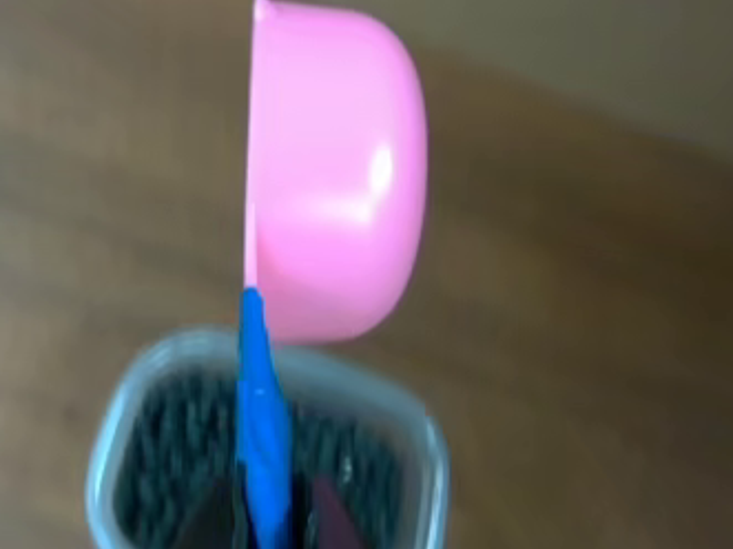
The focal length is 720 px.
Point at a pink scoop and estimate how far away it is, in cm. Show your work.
Location: (335, 193)
Edge pixels: (249, 167), (424, 174)
Apparent size = sqrt((424 - 249)^2 + (174 - 167)^2) = 175 px
True size ≈ 3.0 cm
Distance = focal length * true size / apparent size = 720 * 3.0 / 175 = 12.3 cm
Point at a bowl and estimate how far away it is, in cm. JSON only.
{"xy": [335, 388], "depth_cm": 35.0}
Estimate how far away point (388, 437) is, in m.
0.36
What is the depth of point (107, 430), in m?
0.31
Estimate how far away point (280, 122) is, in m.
0.12
